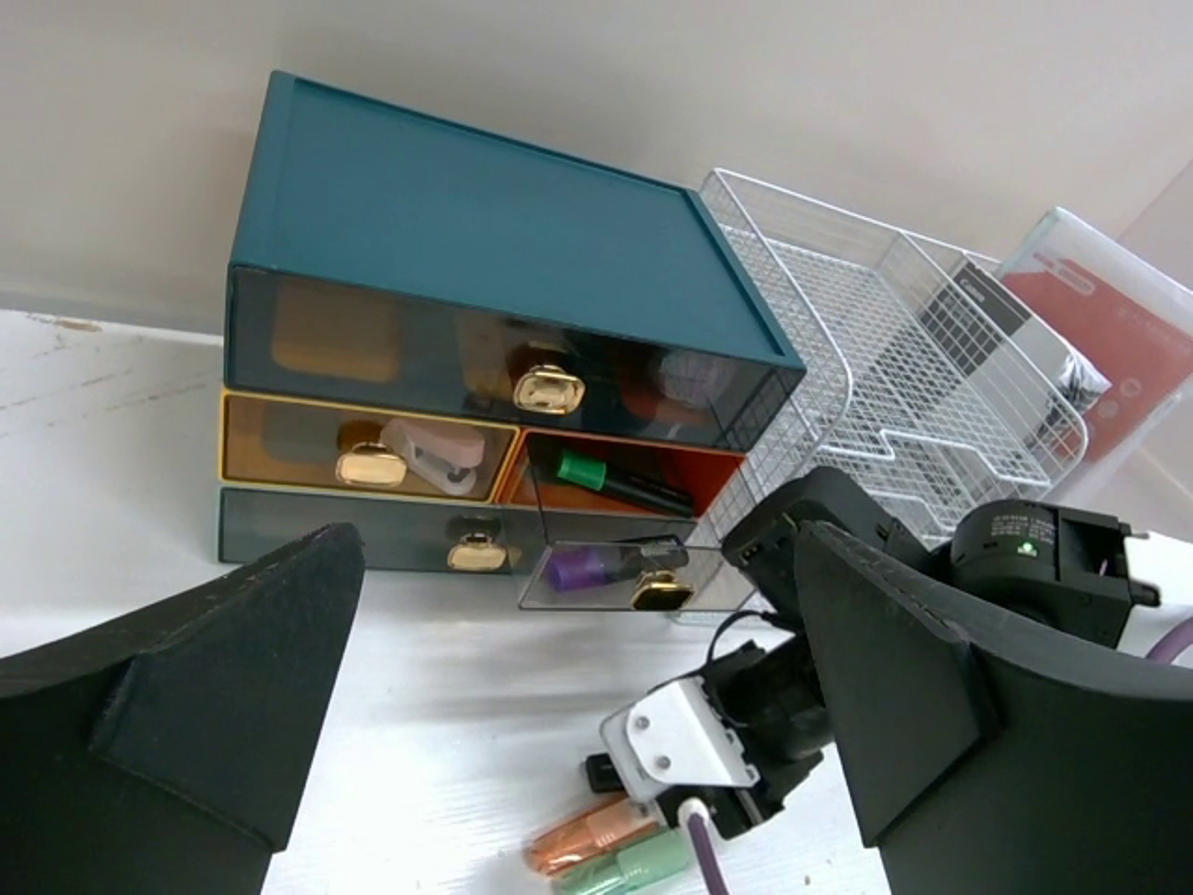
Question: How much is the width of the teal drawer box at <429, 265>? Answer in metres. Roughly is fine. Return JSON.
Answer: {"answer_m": 0.32}

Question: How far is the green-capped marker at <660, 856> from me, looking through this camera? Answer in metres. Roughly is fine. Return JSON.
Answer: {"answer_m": 0.43}

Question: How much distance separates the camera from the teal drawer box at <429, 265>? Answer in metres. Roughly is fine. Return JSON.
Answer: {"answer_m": 0.38}

